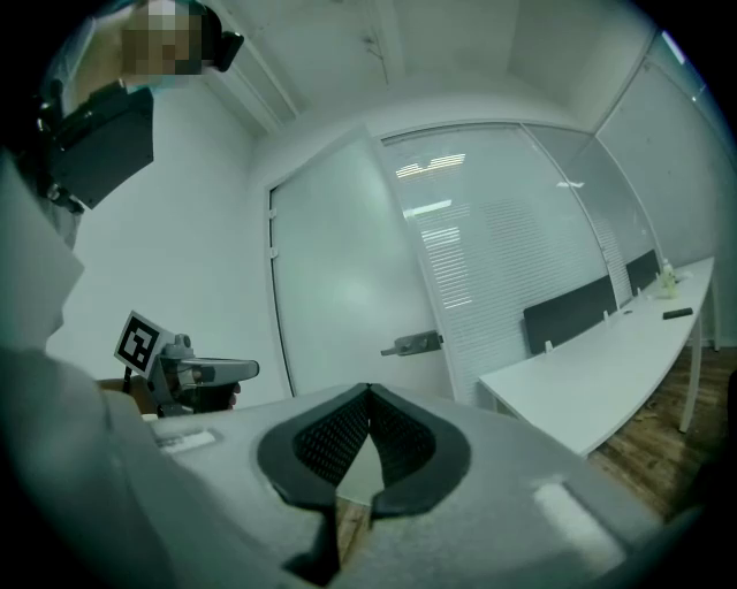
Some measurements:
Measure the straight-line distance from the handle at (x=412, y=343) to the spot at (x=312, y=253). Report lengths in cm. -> 74.5
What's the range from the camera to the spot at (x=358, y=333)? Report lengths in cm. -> 85.7
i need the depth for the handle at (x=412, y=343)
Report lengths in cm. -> 61.1
